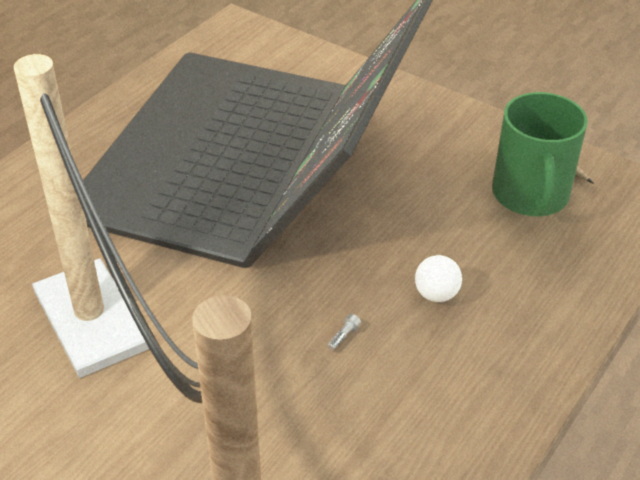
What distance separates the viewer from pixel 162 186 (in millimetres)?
1033

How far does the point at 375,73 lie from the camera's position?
3.155 ft

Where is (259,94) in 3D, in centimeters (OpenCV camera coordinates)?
(-6.9, -16.6, 114.8)

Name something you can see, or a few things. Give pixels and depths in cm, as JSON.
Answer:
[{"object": "bolt", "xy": [345, 330], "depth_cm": 89.5}, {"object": "ball", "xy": [438, 278], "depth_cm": 90.6}]

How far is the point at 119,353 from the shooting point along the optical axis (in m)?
0.874

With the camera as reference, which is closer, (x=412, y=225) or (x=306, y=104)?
(x=412, y=225)

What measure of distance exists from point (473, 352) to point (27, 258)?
0.435m

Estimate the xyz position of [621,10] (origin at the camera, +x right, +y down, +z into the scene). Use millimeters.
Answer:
(759, -578, 2528)

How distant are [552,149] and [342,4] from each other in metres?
1.668

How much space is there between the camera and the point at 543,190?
37.64 inches

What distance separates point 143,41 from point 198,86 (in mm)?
1319

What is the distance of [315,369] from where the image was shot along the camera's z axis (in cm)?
87.8

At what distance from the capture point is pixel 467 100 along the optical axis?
1.164 m

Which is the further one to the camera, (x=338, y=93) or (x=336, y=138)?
(x=338, y=93)

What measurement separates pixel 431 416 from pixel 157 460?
9.01 inches

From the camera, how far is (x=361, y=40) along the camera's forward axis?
242.2cm

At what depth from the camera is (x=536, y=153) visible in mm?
967

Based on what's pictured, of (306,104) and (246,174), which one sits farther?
(306,104)
